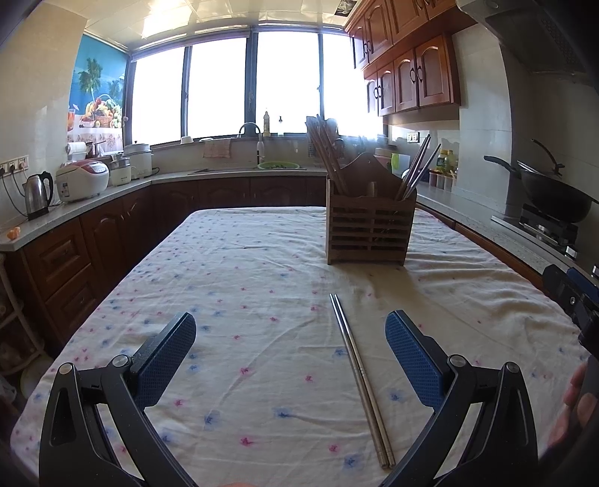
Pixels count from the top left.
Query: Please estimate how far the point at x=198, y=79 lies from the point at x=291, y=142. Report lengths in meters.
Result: About 1.168 meters.
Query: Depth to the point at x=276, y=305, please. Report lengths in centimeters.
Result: Roughly 27.7 centimeters from the viewpoint.
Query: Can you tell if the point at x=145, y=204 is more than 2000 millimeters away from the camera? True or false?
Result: false
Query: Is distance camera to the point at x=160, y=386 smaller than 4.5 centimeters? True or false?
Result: false
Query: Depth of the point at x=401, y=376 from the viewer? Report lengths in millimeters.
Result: 168 millimeters from the camera.
